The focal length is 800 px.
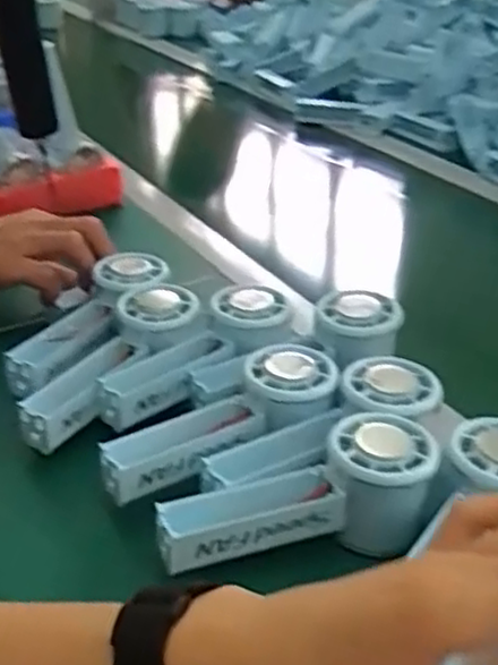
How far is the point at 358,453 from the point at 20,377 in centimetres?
23.1

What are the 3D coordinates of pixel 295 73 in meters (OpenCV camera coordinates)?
(0.070, -0.391, 1.233)

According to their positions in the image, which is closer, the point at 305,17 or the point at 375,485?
the point at 375,485

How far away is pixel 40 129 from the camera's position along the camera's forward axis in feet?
2.094

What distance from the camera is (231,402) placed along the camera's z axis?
1.596ft

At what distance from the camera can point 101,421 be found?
20.08 inches

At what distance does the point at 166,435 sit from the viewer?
1.513 ft

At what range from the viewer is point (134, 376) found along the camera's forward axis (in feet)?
1.696

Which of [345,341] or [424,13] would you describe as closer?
[345,341]

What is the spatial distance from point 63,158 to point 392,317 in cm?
43.2

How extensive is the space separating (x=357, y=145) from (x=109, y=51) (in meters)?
0.892

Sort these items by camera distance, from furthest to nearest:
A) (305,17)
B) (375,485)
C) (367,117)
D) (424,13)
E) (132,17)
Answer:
1. (132,17)
2. (305,17)
3. (424,13)
4. (367,117)
5. (375,485)

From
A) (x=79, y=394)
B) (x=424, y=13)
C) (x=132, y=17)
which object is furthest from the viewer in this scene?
(x=132, y=17)

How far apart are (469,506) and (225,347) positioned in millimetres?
271

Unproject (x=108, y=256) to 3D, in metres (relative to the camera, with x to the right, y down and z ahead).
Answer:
(-0.107, -0.058, 0.607)

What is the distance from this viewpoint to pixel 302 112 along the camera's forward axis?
1.120m

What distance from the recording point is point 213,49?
1.354m

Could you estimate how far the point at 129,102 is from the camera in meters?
1.799

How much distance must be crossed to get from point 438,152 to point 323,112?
176 millimetres

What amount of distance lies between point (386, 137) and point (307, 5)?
0.453 metres

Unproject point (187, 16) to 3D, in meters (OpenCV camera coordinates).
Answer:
(-0.120, -0.607, 1.561)

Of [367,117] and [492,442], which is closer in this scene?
[492,442]

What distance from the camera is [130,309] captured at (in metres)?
0.546
